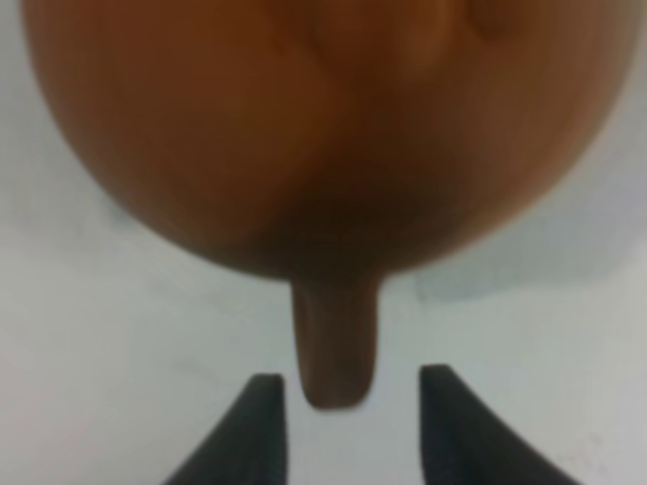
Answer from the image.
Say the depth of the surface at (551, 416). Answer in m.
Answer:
Close to 0.168 m.
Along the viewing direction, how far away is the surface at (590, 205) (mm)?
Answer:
Around 149 mm.
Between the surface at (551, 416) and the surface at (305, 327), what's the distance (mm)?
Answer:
Approximately 73 mm.
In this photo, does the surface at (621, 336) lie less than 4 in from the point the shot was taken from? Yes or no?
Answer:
no
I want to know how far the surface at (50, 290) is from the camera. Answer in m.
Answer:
It's roughly 0.154 m from the lens.
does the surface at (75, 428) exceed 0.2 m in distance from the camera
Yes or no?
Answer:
no
